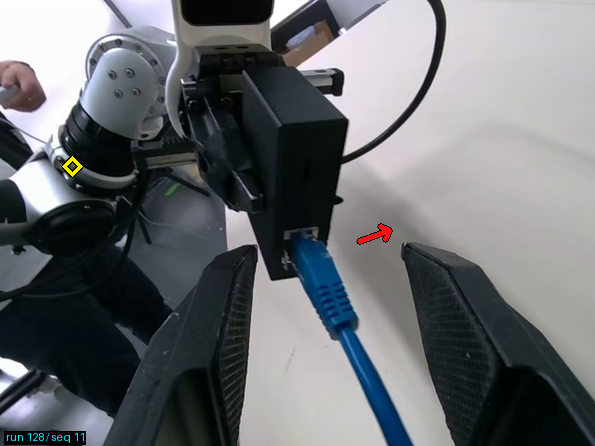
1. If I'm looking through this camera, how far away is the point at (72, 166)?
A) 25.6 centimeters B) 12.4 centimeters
A)
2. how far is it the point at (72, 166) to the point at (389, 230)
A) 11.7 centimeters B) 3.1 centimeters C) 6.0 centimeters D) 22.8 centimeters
D)
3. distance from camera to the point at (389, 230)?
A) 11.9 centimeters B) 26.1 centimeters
B)
